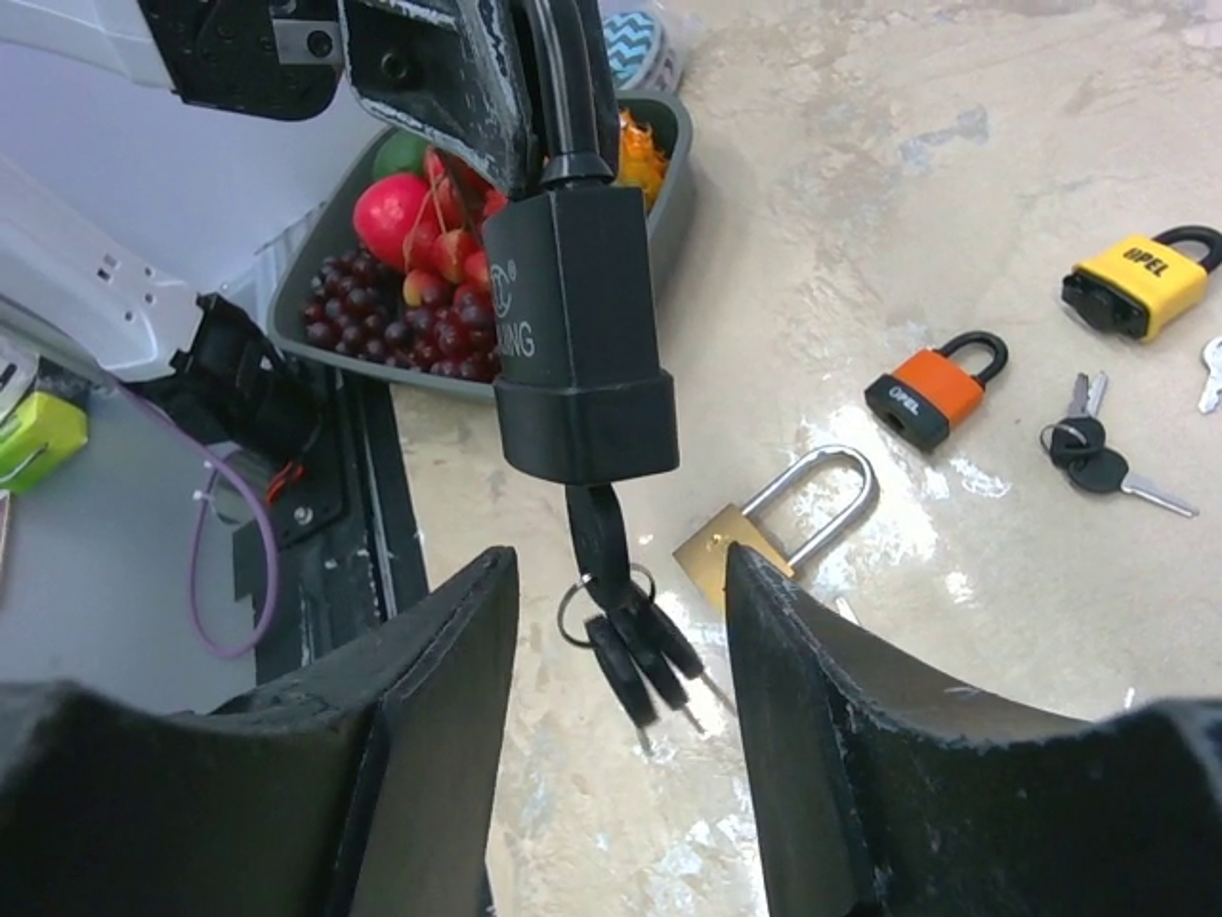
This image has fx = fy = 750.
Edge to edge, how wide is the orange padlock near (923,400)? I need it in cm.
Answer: 4.1 centimetres
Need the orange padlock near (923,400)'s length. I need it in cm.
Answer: 7.4 centimetres
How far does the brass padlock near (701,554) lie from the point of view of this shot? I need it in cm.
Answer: 41.3 centimetres
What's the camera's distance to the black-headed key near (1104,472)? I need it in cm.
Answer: 34.7 centimetres
